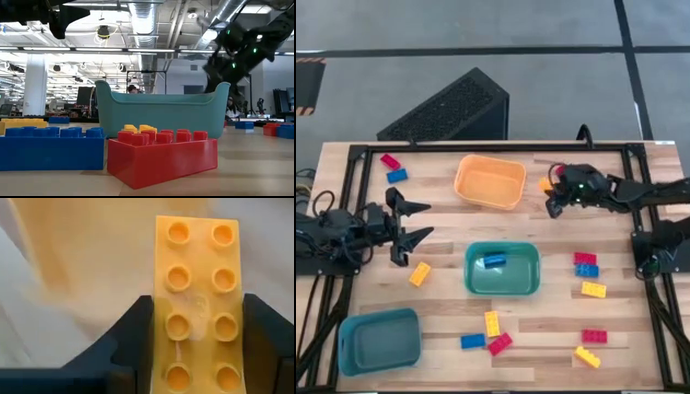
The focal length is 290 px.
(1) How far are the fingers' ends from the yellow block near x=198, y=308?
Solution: About 1.4cm.
